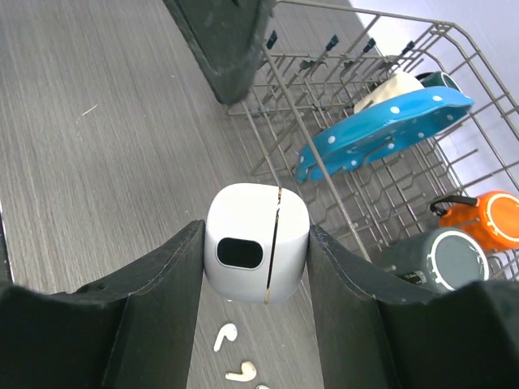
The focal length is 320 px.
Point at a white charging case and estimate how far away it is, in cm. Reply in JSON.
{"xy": [258, 223], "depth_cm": 12.7}
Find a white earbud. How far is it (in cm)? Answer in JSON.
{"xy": [228, 331], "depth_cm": 33.8}
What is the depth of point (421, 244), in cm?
35.1
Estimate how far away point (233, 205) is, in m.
0.129
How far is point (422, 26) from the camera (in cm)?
63.3
